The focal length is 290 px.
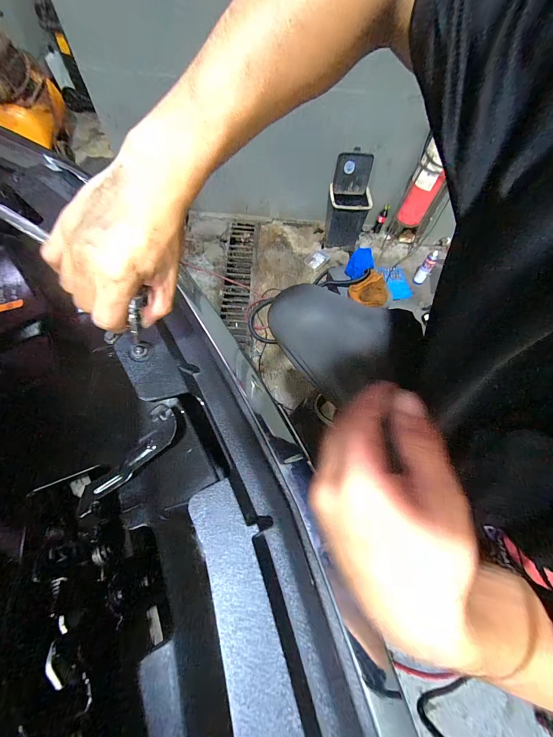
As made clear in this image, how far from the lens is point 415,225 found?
170.4cm

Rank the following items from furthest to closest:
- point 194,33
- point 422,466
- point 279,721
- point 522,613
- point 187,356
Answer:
1. point 194,33
2. point 187,356
3. point 522,613
4. point 279,721
5. point 422,466

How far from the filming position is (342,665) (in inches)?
9.70

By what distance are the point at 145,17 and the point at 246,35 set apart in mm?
1513

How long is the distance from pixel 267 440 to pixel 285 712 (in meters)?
0.209

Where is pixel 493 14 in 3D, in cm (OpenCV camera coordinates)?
(12.4, -20.1, 16.2)

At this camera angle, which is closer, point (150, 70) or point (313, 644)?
point (313, 644)

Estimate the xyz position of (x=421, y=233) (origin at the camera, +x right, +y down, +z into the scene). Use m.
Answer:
(0.910, -0.850, 1.791)

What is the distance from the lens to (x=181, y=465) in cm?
27.8

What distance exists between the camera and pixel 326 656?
0.773 feet

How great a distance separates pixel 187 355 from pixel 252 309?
133.2 centimetres

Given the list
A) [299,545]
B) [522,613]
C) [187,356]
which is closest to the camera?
[522,613]

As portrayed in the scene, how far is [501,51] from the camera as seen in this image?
0.554ft

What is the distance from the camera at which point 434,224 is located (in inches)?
66.03

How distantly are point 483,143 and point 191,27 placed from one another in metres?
1.597

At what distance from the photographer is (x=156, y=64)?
1202 millimetres

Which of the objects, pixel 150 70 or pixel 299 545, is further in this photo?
pixel 150 70

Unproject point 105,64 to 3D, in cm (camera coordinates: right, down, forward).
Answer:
(-70.0, -124.2, 116.7)

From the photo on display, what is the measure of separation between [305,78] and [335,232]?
1.795 meters

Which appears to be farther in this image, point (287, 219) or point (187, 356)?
point (287, 219)

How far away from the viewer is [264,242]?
183.2cm

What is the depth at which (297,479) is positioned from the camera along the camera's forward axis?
331mm

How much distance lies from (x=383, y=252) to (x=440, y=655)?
6.570ft
